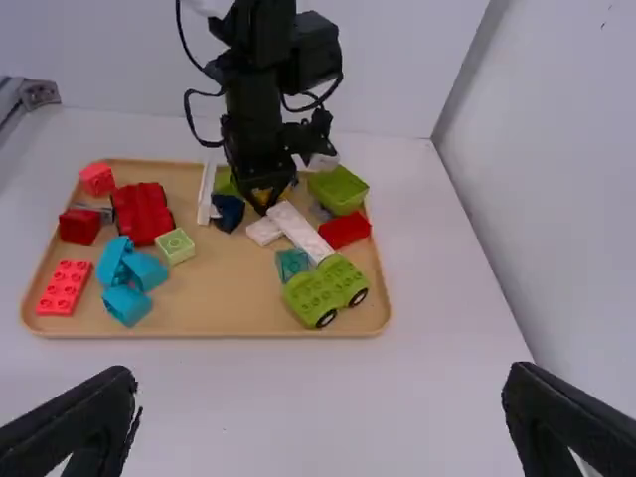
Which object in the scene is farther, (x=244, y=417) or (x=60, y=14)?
(x=60, y=14)

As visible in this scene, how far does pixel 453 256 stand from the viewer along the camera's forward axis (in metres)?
0.540

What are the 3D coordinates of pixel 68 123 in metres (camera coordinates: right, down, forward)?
(-0.381, -0.181, 0.585)

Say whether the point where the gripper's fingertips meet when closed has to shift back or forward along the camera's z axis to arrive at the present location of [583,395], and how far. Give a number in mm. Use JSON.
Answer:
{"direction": "back", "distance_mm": 23}

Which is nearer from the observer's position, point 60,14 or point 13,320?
point 13,320

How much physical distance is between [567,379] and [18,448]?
0.509 metres

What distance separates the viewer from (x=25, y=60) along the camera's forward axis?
0.560 meters

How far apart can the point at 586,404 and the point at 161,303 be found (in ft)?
1.341

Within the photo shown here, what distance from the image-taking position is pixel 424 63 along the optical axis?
621 millimetres

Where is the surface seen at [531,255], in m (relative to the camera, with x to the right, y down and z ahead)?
(0.272, 0.016, 0.498)

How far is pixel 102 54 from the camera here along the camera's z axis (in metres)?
0.563

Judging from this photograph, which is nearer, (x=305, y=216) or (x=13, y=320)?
(x=13, y=320)

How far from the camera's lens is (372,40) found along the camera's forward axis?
58.6cm

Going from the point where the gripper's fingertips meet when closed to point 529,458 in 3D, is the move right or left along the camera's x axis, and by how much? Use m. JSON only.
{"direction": "right", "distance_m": 0.045}

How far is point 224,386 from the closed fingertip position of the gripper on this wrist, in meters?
0.308

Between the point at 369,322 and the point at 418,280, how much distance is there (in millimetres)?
100

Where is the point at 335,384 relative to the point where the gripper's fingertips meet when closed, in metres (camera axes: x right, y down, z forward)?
(0.016, 0.107, 0.297)

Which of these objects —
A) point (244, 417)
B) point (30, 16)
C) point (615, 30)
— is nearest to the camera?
point (244, 417)

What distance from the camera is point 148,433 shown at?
1.094 feet

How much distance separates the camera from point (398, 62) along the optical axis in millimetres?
615

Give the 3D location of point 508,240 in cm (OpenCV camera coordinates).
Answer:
(26.5, -0.3, 54.4)

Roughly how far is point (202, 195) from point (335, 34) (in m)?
0.237

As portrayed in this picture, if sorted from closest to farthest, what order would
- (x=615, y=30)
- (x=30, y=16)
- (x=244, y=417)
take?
(x=244, y=417)
(x=615, y=30)
(x=30, y=16)

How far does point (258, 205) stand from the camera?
0.495 meters

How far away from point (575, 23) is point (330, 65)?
0.976 ft

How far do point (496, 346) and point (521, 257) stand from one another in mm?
134

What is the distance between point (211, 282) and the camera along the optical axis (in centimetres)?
44.1
